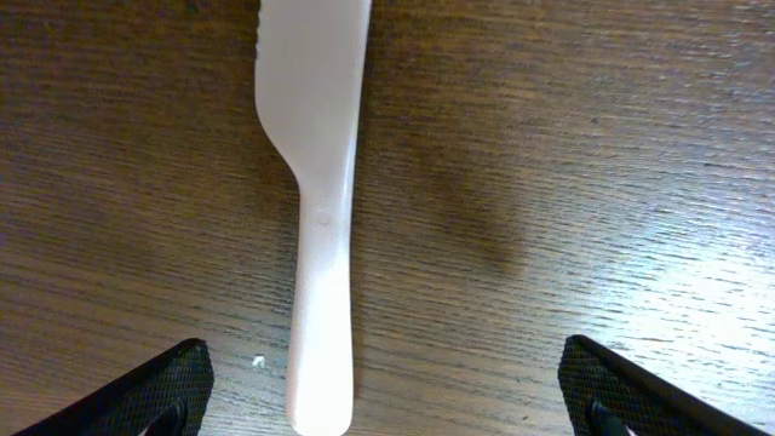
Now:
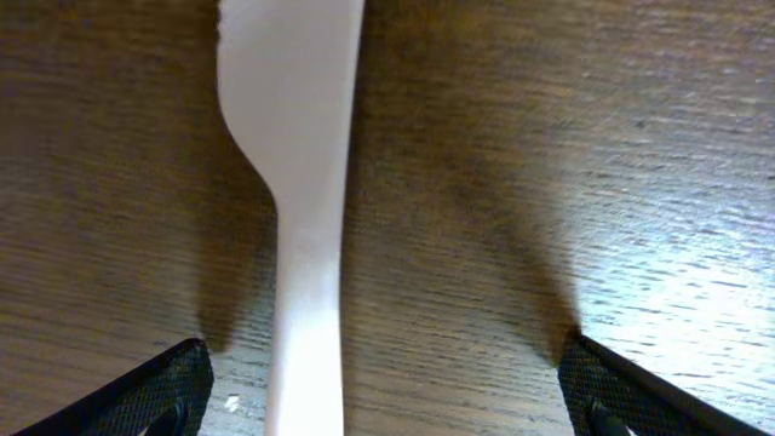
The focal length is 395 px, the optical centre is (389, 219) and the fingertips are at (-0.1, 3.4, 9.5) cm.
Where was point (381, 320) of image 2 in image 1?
[385, 288]
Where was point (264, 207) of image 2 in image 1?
[288, 190]
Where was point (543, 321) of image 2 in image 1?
[524, 289]
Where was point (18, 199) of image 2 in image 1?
[91, 184]
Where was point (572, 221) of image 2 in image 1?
[543, 201]
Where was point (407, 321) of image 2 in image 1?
[407, 289]
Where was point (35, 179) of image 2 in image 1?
[105, 168]
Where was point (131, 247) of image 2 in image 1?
[180, 225]
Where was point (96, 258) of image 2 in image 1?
[151, 234]
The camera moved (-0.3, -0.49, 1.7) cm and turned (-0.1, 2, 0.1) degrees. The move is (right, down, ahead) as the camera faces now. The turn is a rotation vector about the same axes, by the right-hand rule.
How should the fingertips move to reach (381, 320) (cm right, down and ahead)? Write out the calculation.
In image 1: (385, 288)
Lens distortion: small
Corrected for the turn = (385, 288) rotated by (0.1, -2, -0.1) degrees = (371, 287)
Shift in y = 287 - 320 = -33 px
Pixels from centre = 287 - 219 = 68 px
Depth = (focal length * move down - pixels from centre * move ahead) / shift = (395 * (-0.49) - 68 * 1.7) / (-33) = (-193.55 - 115.6) / (-33) = -309.15 / (-33) = 9.4 cm
Right of the camera = (x - centre x) * depth / focal length = (381 - 389) * 9.4 / 395 = -0.2 cm
Down from the camera = (y - centre y) * depth / focal length = (320 - 219) * 9.4 / 395 = 2.4 cm
Offset = (right, down, depth) - fingertips = (-0.2, 2.4, 9.4) - (-0.1, 3.4, 9.5) = (-0.1, -1.0, -0.1) cm
Is that point where the fingertips would close? yes
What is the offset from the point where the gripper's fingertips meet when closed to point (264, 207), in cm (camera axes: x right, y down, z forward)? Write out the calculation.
In image 1: (288, 190)
Lens distortion: small
Corrected for the turn = (288, 190) rotated by (0.1, -2, -0.1) degrees = (273, 189)
Shift in y = 189 - 207 = -18 px
Pixels from centre = 189 - 219 = -30 px
Depth = (focal length * move down - pixels from centre * move ahead) / shift = (395 * (-0.49) - (-30) * 1.7) / (-18) = (-193.55 - (-51)) / (-18) = -142.55 / (-18) = 7.9 cm
Right of the camera = (x - centre x) * depth / focal length = (264 - 389) * 7.9 / 395 = -2.5 cm
Down from the camera = (y - centre y) * depth / focal length = (207 - 219) * 7.9 / 395 = -0.2 cm
Offset = (right, down, depth) - fingertips = (-2.5, -0.2, 7.9) - (-0.1, 3.4, 9.5) = (-2.4, -3.6, -1.6) cm
Is that point where the fingertips would close? no
